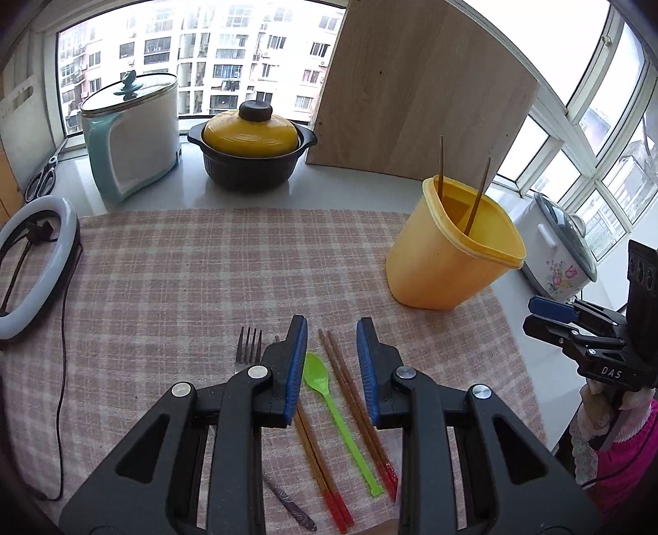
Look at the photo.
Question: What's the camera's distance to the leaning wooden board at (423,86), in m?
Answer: Estimated at 0.377 metres.

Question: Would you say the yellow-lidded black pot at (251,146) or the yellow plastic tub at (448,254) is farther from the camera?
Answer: My answer is the yellow-lidded black pot.

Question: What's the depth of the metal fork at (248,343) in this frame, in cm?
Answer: Looks like 22.9 centimetres.

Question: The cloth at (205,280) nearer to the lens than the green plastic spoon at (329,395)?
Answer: no

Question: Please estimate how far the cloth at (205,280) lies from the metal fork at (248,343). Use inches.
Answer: About 3.6 inches, straight-line.

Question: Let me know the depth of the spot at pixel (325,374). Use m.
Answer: It's about 0.235 metres away.

